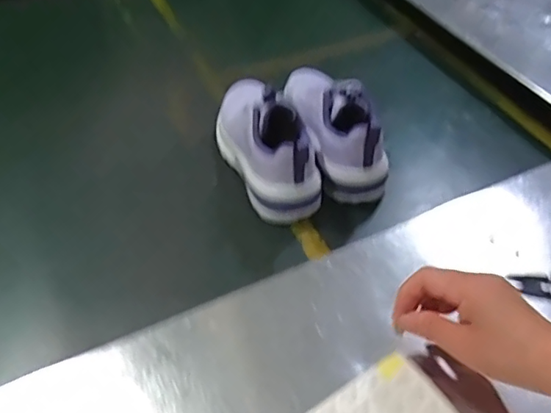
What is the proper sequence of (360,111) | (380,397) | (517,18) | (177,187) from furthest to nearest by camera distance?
(517,18)
(177,187)
(360,111)
(380,397)

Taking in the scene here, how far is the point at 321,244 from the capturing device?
56.8 cm

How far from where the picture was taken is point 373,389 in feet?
1.36

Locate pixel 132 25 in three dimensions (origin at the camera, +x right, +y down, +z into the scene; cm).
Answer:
(-22.3, -28.3, 84.4)

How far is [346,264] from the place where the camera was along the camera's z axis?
0.51 m

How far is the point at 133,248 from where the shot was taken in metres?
0.65

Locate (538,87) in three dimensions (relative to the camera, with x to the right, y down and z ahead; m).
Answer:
(0.330, -0.149, 0.680)

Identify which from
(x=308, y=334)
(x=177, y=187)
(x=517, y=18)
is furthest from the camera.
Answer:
(x=517, y=18)

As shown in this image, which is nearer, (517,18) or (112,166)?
(112,166)

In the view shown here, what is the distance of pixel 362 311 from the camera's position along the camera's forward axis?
481mm

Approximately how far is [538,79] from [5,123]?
0.66 m

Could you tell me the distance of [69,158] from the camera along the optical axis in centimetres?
63.6

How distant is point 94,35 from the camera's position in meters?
0.77

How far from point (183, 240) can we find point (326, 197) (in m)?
0.18

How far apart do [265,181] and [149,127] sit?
0.567 feet

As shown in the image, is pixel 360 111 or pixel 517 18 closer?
pixel 360 111

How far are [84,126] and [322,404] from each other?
42.3cm

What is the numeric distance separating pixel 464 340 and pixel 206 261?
35.4 cm

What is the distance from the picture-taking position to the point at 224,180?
64.3 cm

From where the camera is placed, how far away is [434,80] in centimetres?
74.1

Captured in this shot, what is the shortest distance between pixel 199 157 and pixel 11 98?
224 millimetres

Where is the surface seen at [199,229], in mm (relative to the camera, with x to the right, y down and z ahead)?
(-91, 28, 651)
